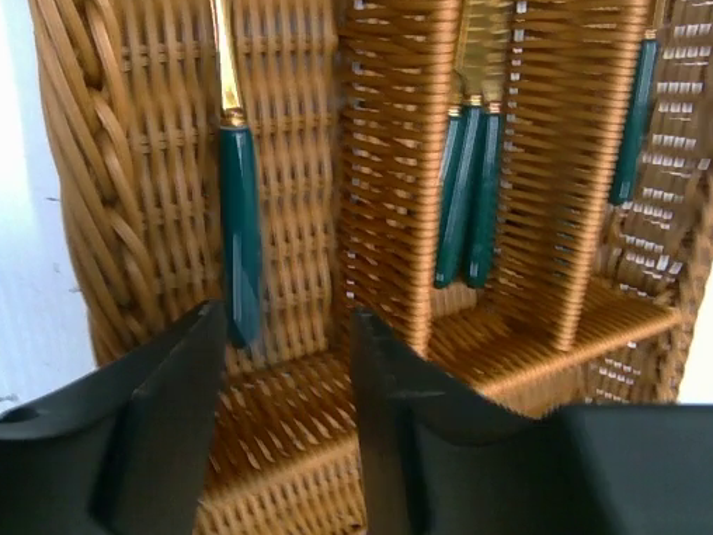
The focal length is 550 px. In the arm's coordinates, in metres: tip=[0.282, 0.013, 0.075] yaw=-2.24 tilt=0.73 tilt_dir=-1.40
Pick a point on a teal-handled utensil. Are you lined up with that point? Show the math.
Teal-handled utensil: at (236, 235)
Where the gripper would land, going straight down: (204, 250)
Error right in the image: about 0.007 m
Error up in the image: about 0.007 m
Image right, in the arm's axes = (cos(yaw), sin(yaw)) = (cos(-2.24), sin(-2.24)) = (-0.620, -0.784)
Image up, in the arm's axes = (-sin(yaw), cos(yaw)) = (0.784, -0.620)
Move = error right * image right + error up * image up = 0.007 * (-0.620, -0.784) + 0.007 * (0.784, -0.620) = (0.001, -0.010) m
Target = tip + move = (0.282, 0.013) + (0.001, -0.010) = (0.283, 0.003) m
Length of the move = sqrt(0.001^2 + (-0.010)^2) = 0.010 m
Lined up (within 0.02 m)? 0.010 < 0.02, so yes
